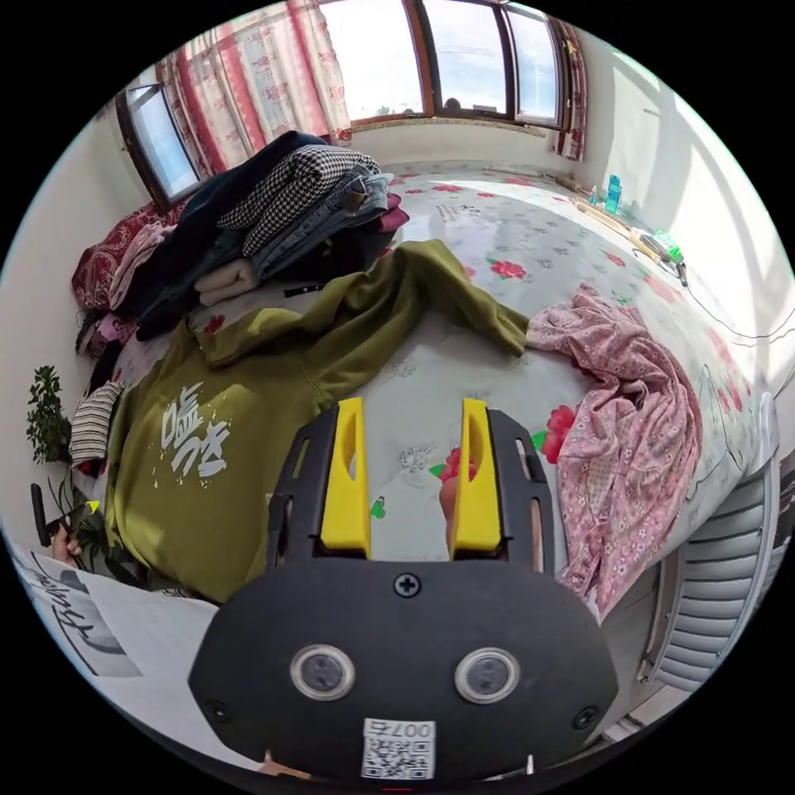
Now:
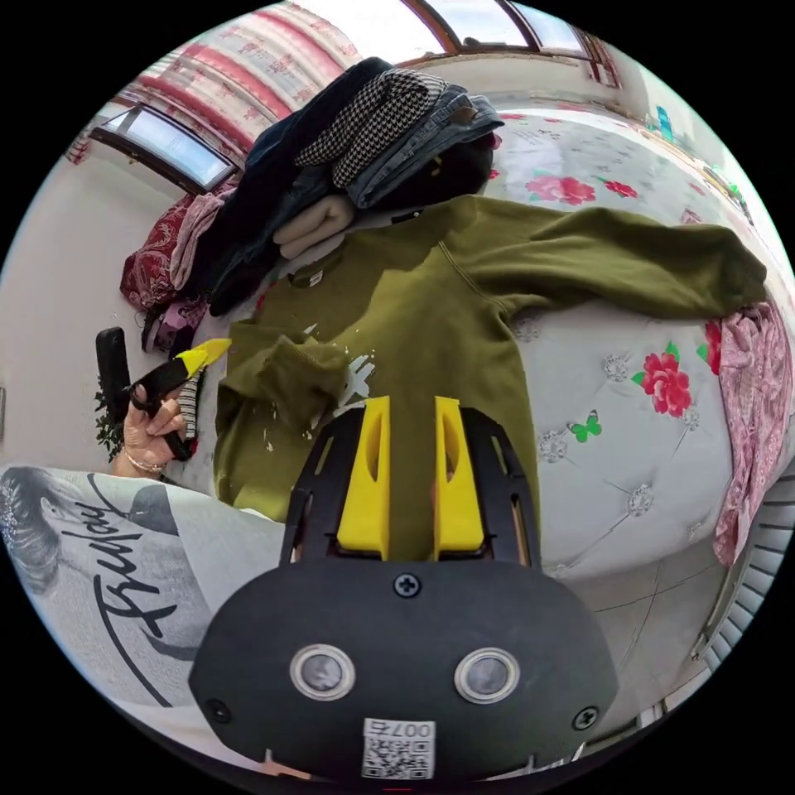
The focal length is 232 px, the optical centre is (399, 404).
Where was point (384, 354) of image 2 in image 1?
[237, 425]
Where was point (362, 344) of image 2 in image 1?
[224, 411]
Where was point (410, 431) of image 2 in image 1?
[242, 493]
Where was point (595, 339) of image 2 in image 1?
[402, 431]
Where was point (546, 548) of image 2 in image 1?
hidden
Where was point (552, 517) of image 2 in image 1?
hidden
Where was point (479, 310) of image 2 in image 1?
[303, 399]
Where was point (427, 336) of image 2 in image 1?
[264, 416]
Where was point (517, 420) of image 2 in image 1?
hidden
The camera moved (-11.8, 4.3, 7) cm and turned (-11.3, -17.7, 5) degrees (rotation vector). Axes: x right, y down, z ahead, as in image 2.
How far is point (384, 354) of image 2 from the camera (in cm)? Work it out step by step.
In image 1: (237, 425)
Lens distortion: too large to triangulate
Depth ≈ 27.9 cm
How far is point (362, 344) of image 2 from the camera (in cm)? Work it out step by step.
In image 1: (224, 411)
Lens distortion: too large to triangulate
Depth ≈ 30.1 cm
